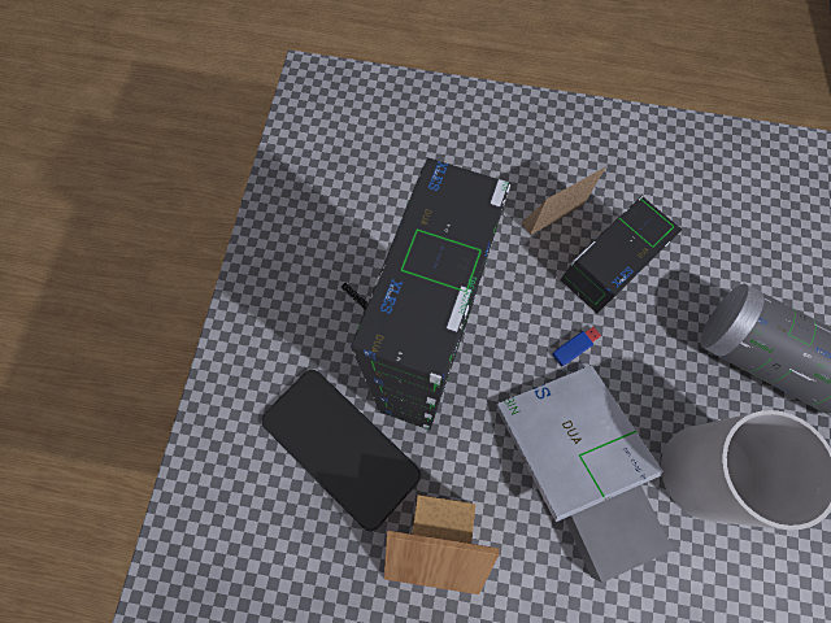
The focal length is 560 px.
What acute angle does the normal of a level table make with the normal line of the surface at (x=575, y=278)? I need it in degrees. 90°.
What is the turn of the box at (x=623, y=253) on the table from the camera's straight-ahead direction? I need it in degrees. 46°.
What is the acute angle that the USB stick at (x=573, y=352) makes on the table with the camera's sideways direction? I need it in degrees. 35°.
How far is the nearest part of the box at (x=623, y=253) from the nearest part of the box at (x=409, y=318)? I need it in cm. 10.1 centimetres.
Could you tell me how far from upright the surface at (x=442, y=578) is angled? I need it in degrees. 24°.
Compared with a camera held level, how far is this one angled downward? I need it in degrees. 72°.
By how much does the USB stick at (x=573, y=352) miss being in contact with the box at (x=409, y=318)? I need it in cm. 8.7 centimetres.
